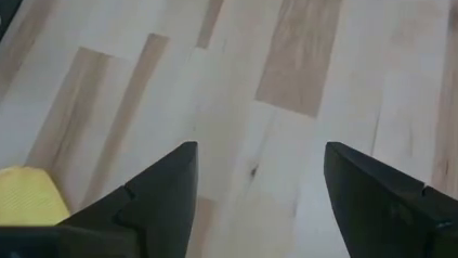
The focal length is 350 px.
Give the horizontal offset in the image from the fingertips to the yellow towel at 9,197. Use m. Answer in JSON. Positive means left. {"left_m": 0.144}
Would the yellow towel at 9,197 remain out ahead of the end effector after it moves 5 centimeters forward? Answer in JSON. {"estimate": true}
